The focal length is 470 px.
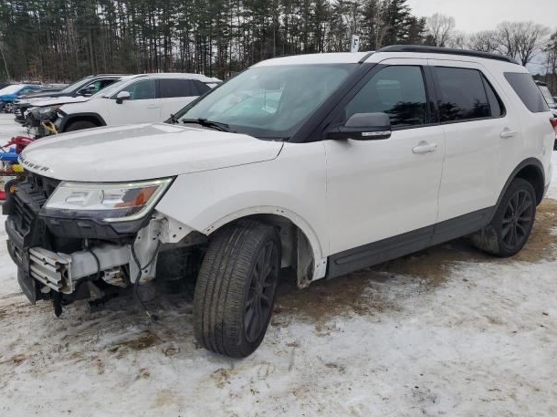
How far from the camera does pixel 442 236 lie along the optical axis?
12.6 feet

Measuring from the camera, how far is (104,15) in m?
55.1

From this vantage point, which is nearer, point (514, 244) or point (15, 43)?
point (514, 244)

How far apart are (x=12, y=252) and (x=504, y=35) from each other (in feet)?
275

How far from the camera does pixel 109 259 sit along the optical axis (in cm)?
245

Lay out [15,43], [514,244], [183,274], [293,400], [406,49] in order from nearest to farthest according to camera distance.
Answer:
[293,400] → [183,274] → [406,49] → [514,244] → [15,43]

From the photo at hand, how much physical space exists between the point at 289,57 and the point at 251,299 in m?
2.13

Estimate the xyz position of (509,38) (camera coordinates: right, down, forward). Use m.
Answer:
(36.24, -26.59, 72.80)

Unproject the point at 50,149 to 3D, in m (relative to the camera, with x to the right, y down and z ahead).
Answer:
(-1.39, -0.36, 2.85)

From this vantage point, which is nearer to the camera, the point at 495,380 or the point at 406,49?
the point at 495,380

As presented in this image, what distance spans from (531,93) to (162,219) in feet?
13.3

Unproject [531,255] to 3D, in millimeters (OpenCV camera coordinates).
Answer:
(2619, 491, 4821)

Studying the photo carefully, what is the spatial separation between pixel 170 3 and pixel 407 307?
5517cm

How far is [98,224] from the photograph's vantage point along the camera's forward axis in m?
2.25

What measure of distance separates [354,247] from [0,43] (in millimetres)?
59808

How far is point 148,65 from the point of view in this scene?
5398 centimetres

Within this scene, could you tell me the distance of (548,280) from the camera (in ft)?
13.7

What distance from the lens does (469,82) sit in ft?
13.2

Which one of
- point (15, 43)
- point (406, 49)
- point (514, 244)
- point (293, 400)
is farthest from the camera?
point (15, 43)

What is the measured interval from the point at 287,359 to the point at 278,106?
167 centimetres

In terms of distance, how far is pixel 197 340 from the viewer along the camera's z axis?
9.05ft

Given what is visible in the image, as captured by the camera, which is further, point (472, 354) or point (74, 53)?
point (74, 53)

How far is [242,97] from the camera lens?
3.57 metres
